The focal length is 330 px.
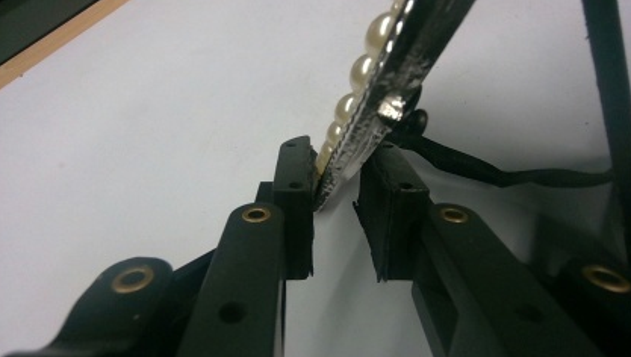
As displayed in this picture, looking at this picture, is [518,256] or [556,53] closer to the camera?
[518,256]

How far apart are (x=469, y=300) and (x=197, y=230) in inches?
4.95

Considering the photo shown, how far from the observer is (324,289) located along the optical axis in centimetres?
12.6

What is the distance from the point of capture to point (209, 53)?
0.238m

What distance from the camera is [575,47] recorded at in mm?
177

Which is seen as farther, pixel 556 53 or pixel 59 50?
pixel 59 50

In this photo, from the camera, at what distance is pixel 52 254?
0.158 m

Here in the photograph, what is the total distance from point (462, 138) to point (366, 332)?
9.8 centimetres

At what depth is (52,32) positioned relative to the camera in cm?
35.1

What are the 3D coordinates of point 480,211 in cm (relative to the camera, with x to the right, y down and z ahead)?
(6.7, 1.3, 13.3)

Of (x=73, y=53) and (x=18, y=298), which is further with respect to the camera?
(x=73, y=53)

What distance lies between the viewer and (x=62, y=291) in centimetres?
14.6

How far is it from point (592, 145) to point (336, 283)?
0.412 feet

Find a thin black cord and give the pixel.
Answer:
[478, 171]

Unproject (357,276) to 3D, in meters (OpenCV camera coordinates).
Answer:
(0.016, 0.038, 0.127)

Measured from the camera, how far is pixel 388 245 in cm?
8.6

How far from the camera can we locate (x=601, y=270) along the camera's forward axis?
6.2 cm

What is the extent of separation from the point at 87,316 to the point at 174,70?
0.215 metres
